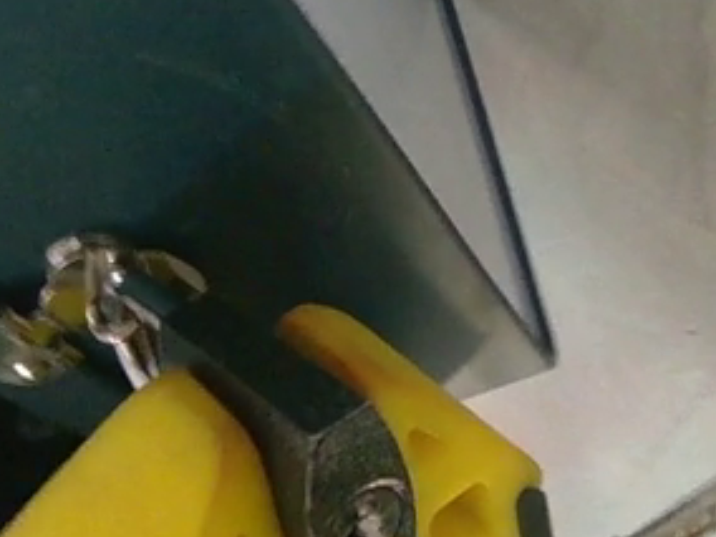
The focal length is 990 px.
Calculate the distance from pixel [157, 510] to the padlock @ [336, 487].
roughly 1.8 centimeters
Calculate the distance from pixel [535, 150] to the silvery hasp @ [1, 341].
roughly 15.0 centimeters
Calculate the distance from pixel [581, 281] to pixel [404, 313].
roughly 10.6 centimeters
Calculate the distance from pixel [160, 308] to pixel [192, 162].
roughly 1.9 centimeters
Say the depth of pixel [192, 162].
It's 12.1 centimeters away.
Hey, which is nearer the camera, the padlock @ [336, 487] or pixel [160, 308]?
The padlock @ [336, 487] sits closer.
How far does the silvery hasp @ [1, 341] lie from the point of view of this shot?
Close to 13.3 centimeters.
